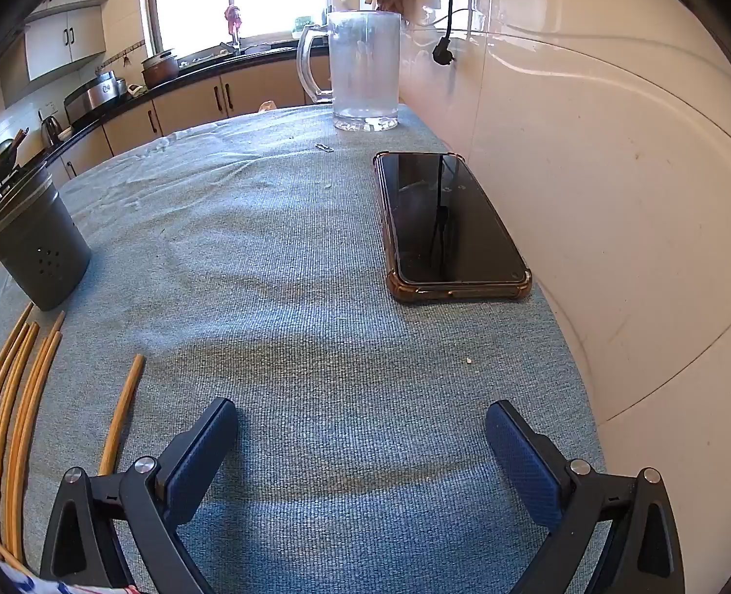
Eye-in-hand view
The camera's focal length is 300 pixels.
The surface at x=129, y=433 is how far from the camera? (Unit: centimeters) ~9.4 cm
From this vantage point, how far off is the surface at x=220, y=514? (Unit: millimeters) ~78 mm
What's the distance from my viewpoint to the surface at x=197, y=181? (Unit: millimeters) ~235 mm
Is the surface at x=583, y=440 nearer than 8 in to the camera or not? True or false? True
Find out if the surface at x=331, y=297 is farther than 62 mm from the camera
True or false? True
